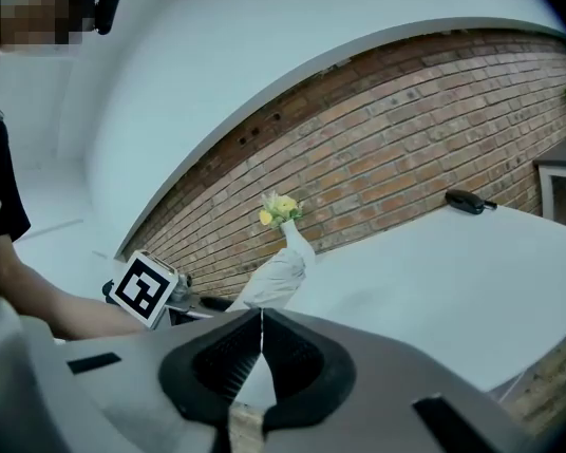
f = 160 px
camera range to the spot at pixel (169, 262): 1113 mm.
the spot at pixel (133, 197) z distance from camera: 871 mm.
the spot at pixel (213, 245) depth (from camera): 890 mm.
